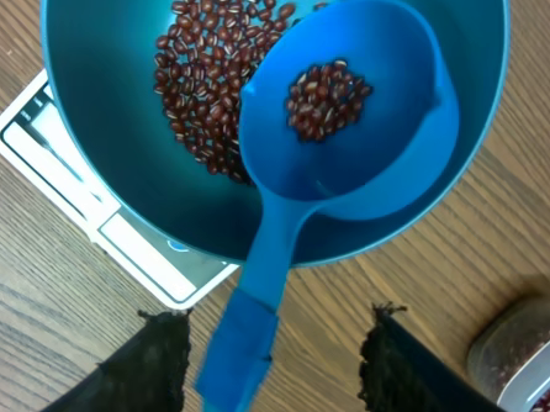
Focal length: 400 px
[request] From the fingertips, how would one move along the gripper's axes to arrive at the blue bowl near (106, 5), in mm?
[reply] Left by 73 mm, then up by 72 mm, then forward by 108 mm.
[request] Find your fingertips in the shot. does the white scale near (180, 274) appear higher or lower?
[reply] Higher.
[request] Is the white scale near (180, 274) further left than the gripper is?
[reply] Yep.
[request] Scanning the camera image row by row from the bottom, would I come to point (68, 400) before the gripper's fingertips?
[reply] Yep.
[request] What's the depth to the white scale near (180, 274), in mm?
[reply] 241 mm.
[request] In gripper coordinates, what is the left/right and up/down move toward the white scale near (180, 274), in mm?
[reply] Left by 62 mm, then down by 76 mm.
